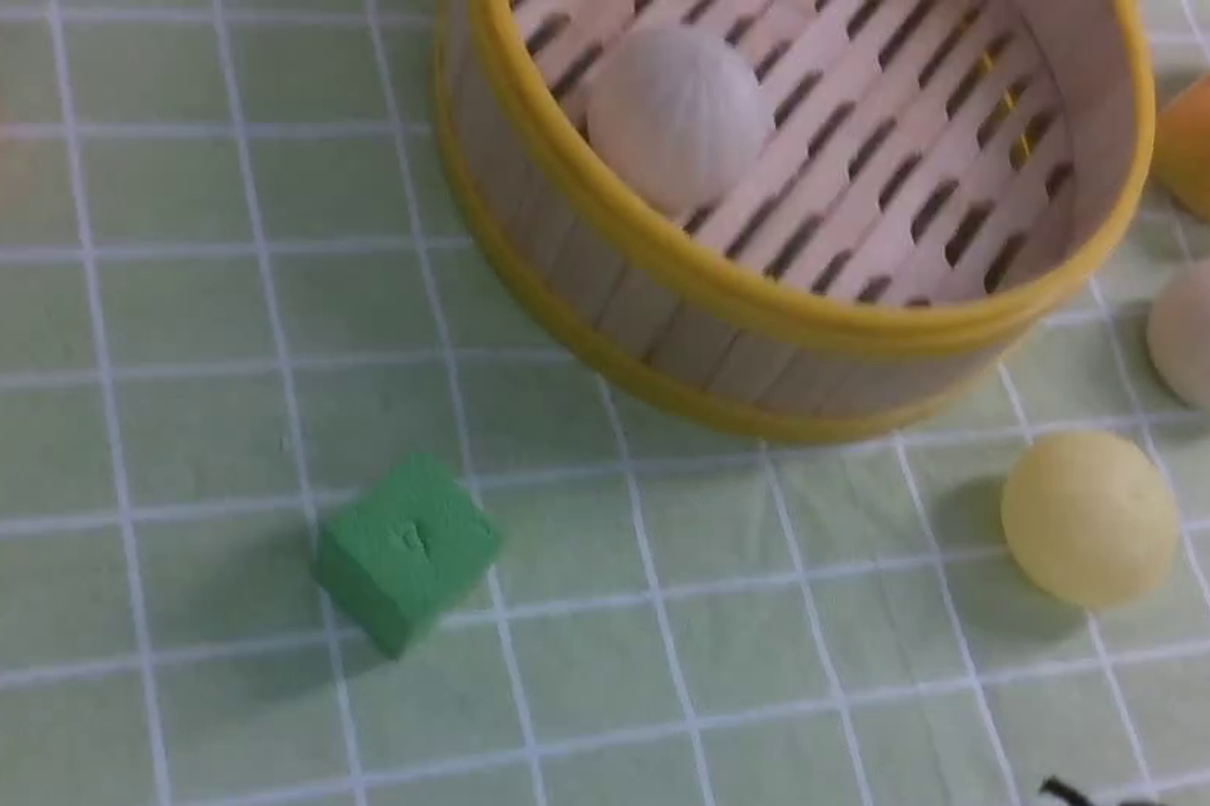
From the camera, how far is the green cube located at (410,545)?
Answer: 35.3cm.
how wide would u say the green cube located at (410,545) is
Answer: 4.7cm.
